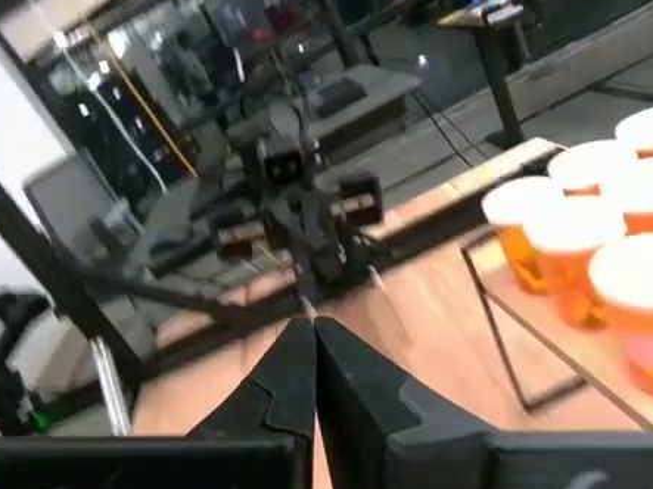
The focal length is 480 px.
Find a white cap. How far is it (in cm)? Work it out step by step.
Location: (524, 195)
Endpoints: (487, 219), (550, 180)
Span in the image = √((550 − 487)² + (219 − 180)²) = 74 px
Physical span ≈ 4.6 cm
Distance = focal length × physical span ÷ span in the image = 480 × 4.6 ÷ 74 = 29.8 cm
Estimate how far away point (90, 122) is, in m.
3.48
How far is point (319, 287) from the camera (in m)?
0.71
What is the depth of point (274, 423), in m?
0.06
